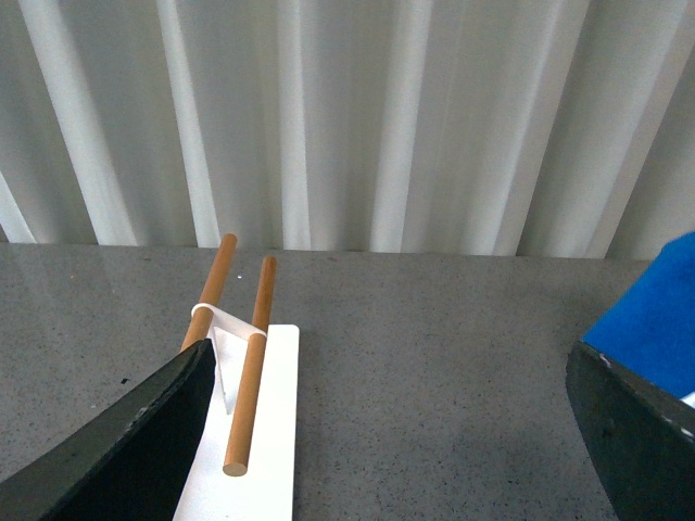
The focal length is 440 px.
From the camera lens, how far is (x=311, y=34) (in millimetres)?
512

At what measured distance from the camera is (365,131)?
611mm

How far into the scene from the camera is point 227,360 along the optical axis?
474 mm

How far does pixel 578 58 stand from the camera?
1.881 feet

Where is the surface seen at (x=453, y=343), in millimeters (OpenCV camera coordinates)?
(128, 92, 521)

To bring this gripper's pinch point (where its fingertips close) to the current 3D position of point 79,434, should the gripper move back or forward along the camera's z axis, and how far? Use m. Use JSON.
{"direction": "back", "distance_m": 0.033}

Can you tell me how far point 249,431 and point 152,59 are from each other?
517 mm

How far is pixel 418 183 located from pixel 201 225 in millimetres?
337

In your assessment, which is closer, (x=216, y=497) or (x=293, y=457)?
(x=216, y=497)

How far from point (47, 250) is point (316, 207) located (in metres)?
0.424

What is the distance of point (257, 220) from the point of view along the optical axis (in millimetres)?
695

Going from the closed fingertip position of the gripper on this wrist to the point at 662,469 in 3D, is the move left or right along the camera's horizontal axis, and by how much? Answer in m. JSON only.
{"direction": "right", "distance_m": 0.045}

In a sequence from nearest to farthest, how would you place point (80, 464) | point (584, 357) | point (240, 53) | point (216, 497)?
point (80, 464), point (584, 357), point (216, 497), point (240, 53)

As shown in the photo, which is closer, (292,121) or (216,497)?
(216,497)

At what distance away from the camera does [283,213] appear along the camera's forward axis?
26.51 inches

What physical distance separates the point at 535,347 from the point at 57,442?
1.679ft

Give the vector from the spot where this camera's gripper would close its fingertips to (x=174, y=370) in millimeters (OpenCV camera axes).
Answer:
(-43, -1, -16)

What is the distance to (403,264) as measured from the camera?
26.72 inches

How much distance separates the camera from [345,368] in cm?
47.8

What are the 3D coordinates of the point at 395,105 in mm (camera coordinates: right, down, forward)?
(64, -212, 569)

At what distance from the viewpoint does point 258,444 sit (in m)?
0.387

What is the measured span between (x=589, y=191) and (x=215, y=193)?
558 millimetres

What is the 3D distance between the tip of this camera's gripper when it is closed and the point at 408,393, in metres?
0.370

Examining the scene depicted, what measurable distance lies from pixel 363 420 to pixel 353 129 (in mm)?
389

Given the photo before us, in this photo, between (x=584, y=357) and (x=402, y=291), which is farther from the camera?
(x=402, y=291)

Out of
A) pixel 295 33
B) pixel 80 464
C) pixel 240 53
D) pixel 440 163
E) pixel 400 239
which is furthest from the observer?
pixel 400 239

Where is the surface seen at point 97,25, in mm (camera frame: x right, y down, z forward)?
(-306, -296, 526)
